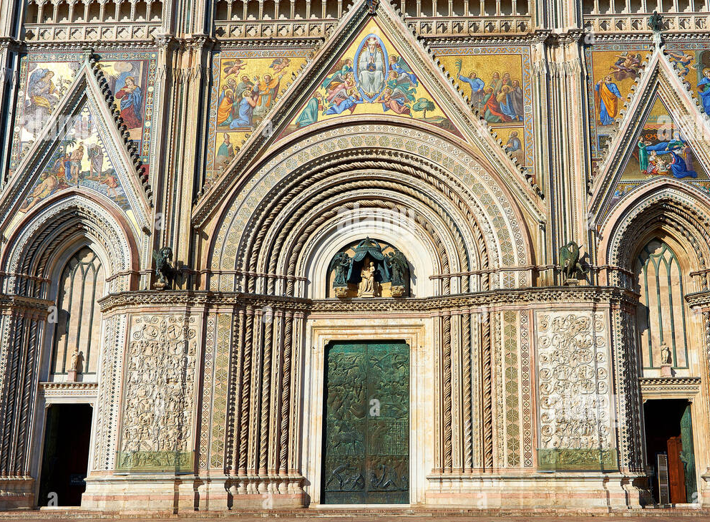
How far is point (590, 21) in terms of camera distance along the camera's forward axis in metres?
22.8

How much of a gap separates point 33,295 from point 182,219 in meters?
4.37

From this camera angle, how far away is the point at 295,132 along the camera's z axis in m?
22.8

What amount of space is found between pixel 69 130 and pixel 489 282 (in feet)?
38.3

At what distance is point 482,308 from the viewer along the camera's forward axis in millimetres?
21437

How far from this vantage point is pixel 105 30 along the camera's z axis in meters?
23.8

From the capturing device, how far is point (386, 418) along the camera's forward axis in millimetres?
21933

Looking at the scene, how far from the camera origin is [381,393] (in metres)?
22.1

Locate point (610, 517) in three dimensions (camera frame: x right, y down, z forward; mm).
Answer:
(5497, 5520, 18546)

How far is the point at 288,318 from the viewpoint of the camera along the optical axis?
22.3 m

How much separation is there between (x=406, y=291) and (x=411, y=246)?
125cm

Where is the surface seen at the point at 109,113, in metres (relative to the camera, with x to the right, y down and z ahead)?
(-6.42, -3.86, 22.81)

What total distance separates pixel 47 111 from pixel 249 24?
19.2 feet

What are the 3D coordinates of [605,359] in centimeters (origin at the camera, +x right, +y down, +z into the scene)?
(592, 232, 2035)

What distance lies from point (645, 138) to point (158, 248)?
12.7 meters

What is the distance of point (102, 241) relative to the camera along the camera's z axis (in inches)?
897

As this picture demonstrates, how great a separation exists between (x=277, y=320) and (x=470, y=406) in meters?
5.32

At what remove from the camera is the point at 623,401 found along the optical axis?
66.4 feet
